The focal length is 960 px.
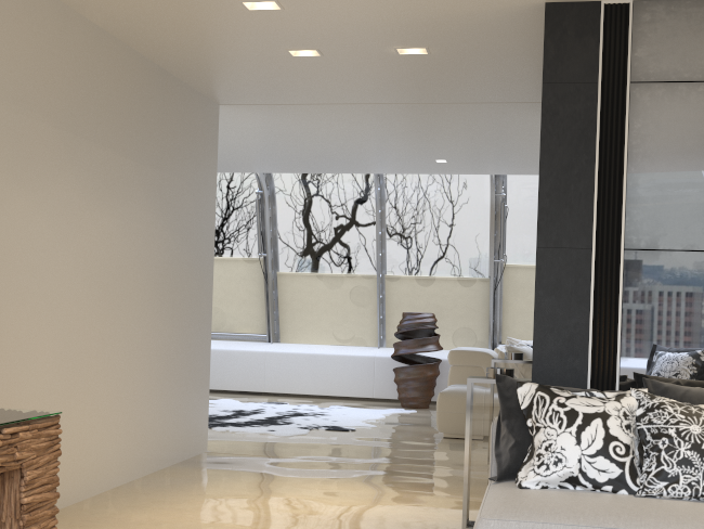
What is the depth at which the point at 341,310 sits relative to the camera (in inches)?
530

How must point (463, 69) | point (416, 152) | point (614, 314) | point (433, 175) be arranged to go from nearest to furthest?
1. point (614, 314)
2. point (463, 69)
3. point (416, 152)
4. point (433, 175)

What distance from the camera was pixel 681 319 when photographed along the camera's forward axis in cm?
498

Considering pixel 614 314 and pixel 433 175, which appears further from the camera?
pixel 433 175

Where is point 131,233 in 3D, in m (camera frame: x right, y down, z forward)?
(-1.48, -0.20, 6.46)

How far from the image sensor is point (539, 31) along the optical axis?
574 cm

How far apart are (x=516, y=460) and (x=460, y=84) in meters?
3.45

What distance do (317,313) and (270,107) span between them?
18.9 feet

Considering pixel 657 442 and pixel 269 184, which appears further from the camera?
pixel 269 184

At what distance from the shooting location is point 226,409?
36.9 ft

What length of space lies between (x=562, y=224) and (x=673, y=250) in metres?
0.58

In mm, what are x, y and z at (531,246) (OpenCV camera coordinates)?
(2382, -234, 12786)

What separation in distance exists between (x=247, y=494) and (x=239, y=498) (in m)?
0.12

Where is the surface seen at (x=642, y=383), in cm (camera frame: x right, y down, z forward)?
(152, 62, 500)

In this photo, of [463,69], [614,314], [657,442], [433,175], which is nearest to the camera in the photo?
[657,442]

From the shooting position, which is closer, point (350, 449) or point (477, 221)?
point (350, 449)

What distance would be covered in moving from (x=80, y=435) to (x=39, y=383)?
2.03 feet

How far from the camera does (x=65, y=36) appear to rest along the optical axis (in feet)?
18.2

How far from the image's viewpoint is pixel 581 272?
5095 mm

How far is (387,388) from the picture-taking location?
42.3ft

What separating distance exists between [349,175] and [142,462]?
690 cm

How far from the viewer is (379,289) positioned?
13.1m

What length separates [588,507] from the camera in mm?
3859
